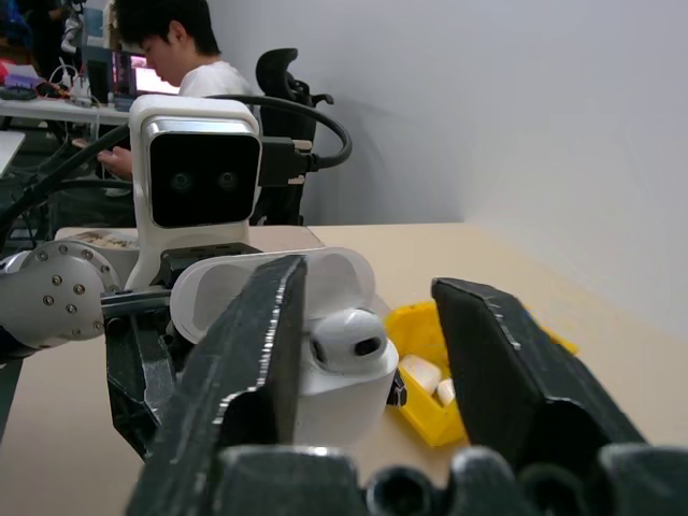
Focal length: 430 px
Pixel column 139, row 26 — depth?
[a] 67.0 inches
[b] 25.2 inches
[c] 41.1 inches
[c]
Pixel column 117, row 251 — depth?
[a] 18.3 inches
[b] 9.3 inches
[b]
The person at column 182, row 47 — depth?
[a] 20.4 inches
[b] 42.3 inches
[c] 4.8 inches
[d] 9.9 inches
[b]
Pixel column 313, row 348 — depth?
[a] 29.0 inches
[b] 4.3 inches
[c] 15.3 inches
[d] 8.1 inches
[b]
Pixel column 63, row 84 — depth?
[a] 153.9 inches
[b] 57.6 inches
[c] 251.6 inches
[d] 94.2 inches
[b]
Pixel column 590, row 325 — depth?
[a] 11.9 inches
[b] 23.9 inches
[b]
